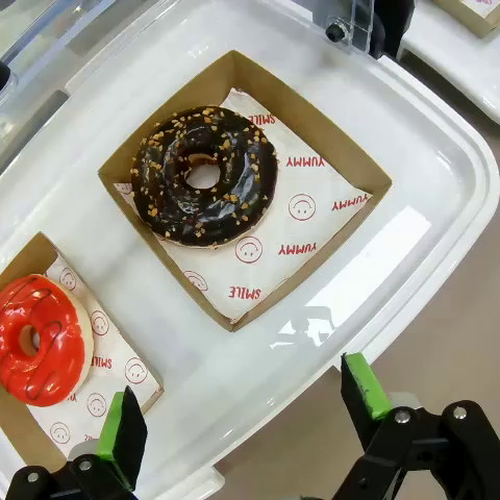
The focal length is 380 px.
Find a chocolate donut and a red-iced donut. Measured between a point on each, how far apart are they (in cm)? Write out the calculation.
Chocolate donut: pixel (192, 216), depth ≈ 22.7 cm
Red-iced donut: pixel (31, 306), depth ≈ 24.2 cm
Gap in the image plane ≈ 12.6 cm
Depth gap = 24.2 − 22.7 = 1.5 cm
Distance = √(gap in the image plane² + depth gap²) = √(12.6² + 1.5²) = 12.7 cm
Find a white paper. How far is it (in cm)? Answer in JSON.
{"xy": [73, 421], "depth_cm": 25.2}
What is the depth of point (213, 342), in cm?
23.7
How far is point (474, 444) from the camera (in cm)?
6.7
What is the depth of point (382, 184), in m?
0.211
